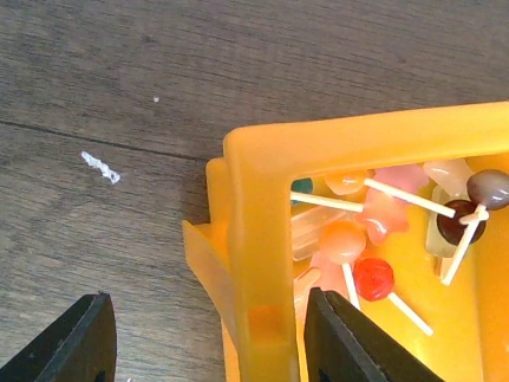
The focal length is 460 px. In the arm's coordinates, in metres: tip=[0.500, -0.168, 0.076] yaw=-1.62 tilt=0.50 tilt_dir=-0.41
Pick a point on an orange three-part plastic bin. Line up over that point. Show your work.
Orange three-part plastic bin: at (507, 321)
Spot straight below the gripper: (211, 319)
Offset right in the image ≈ 0.116 m
Offset up in the image ≈ -0.025 m
Image right, in the arm's axes = (cos(yaw), sin(yaw)) = (cos(-1.62), sin(-1.62)) = (-0.049, -0.999)
Image up, in the arm's axes = (-sin(yaw), cos(yaw)) = (0.999, -0.049)
Move = offset right * image right + offset up * image up = 0.116 * (-0.049, -0.999) + (-0.025) * (0.999, -0.049) = (-0.031, -0.115) m
Target = tip + move = (0.500, -0.168) + (-0.031, -0.115) = (0.469, -0.283) m
Distance to move = sqrt((-0.031)^2 + (-0.115)^2) = 0.119 m
Lined up before the move (within 0.02 m)? 0.119 >= 0.02, so no
